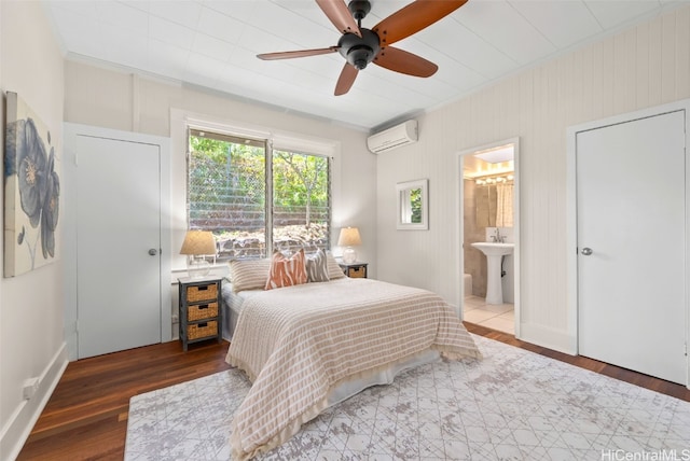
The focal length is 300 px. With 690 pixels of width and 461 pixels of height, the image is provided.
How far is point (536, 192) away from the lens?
10.3 feet

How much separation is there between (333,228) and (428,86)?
2.27m

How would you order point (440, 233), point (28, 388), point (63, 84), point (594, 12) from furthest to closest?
1. point (440, 233)
2. point (63, 84)
3. point (594, 12)
4. point (28, 388)

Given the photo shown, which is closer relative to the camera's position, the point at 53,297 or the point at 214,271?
the point at 53,297

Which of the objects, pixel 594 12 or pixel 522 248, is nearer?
pixel 594 12

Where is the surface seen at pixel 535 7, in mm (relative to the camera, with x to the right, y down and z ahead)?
(1415, -1663, 2254)

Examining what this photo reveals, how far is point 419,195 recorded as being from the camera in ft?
14.3

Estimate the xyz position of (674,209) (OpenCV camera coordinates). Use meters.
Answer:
(2.53, -0.16, 2.33)

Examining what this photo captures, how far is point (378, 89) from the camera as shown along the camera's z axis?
3572mm

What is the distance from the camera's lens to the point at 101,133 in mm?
2936

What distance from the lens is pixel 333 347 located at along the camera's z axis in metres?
2.04

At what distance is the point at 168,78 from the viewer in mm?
3275

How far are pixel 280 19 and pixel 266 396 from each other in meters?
2.69

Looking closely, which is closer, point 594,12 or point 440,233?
point 594,12

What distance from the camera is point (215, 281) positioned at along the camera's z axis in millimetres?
3197

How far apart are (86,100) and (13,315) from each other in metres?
2.22

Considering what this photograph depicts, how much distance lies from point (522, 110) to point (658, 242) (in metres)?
1.72

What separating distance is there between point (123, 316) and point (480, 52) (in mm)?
4307

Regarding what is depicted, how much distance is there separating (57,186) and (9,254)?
118cm

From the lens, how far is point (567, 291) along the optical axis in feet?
9.57

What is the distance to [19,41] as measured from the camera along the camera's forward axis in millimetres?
1759

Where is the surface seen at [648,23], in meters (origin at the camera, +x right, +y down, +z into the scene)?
(2.42, -1.65, 2.41)

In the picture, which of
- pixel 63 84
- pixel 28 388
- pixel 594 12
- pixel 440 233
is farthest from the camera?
pixel 440 233
